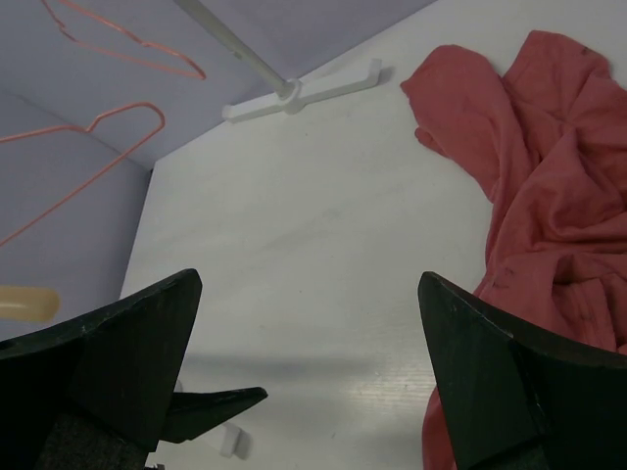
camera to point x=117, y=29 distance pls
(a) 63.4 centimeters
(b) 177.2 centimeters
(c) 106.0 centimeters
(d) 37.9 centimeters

(a)

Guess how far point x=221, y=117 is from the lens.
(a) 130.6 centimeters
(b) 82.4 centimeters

(b)

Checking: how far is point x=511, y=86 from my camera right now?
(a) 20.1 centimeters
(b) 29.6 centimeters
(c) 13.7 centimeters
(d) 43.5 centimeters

(d)

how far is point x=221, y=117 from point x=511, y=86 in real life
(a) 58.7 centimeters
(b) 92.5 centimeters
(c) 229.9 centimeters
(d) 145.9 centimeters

(a)

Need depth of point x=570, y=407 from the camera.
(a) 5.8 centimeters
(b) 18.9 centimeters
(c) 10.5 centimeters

(a)

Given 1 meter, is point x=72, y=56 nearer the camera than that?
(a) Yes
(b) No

(a)

